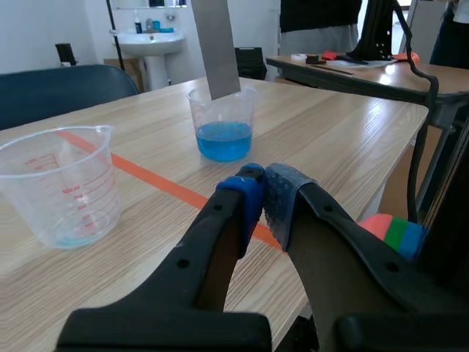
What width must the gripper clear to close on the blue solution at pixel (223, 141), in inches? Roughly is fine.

Looks like 3 inches.

